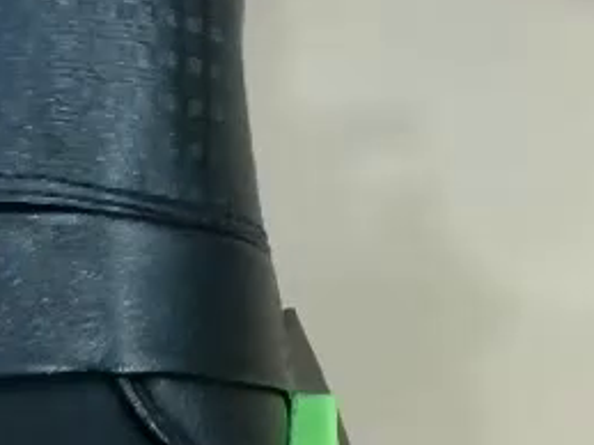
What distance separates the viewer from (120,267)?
96mm

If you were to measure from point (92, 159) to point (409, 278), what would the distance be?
330mm

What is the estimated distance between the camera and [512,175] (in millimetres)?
409

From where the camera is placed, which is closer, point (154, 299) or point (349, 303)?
point (154, 299)

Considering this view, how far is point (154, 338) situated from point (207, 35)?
0.131ft

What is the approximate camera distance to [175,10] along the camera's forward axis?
10.3cm

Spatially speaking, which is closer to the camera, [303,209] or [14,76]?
[14,76]

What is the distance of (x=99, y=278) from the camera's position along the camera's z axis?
0.095 meters

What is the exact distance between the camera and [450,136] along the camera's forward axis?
1.341 ft

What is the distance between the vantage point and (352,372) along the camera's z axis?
41.8 centimetres

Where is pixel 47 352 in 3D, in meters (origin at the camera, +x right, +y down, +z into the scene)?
(-0.029, 0.015, 0.092)

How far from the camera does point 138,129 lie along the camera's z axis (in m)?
0.099

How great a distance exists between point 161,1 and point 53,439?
5.6 cm

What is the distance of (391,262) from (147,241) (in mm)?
324

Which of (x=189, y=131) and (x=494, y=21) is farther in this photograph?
(x=494, y=21)

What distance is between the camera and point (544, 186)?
40.9cm

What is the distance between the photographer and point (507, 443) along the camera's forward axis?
41.9cm

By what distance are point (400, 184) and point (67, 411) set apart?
0.330 m

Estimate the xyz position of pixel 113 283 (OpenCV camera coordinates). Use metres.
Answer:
(-0.021, 0.007, 0.095)

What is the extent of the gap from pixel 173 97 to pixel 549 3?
34.6 cm

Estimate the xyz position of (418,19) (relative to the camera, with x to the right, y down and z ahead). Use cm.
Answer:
(6.1, -10.1, 40.5)
